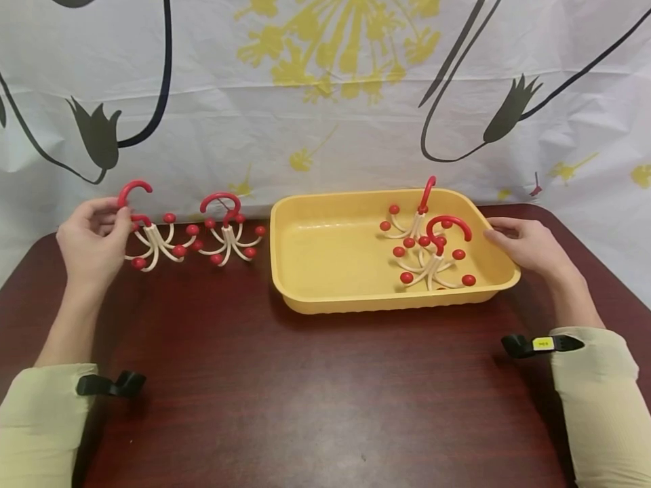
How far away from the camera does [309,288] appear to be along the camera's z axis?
1.673ft

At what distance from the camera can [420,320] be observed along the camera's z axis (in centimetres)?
48.9

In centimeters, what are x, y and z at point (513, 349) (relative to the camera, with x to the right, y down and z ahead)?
(22.7, 14.2, 40.6)

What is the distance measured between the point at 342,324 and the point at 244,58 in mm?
415

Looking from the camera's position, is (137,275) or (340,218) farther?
(340,218)

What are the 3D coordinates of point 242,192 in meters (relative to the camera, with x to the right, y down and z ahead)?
(-0.145, -0.099, 0.558)

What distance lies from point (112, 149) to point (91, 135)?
0.093 ft

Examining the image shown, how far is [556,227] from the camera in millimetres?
650

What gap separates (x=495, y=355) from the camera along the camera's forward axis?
45.5 cm

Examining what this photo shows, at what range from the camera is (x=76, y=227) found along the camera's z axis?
347 millimetres

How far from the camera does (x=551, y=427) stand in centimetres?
38.8

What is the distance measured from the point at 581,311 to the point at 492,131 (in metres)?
0.319

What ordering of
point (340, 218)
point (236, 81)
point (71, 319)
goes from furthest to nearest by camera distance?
point (340, 218) → point (236, 81) → point (71, 319)

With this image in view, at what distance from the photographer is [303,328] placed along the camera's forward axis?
18.44 inches

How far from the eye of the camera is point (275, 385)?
406mm

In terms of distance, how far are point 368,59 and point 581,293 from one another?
412mm

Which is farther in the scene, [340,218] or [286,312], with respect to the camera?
[340,218]

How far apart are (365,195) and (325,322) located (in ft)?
0.880

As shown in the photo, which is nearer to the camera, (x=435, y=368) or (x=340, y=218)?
(x=435, y=368)

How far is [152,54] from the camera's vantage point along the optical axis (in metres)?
0.362

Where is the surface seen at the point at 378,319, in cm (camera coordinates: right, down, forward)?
(7.7, 12.5, 48.6)

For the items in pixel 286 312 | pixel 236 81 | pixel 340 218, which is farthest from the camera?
pixel 340 218

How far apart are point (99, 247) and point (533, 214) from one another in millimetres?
757
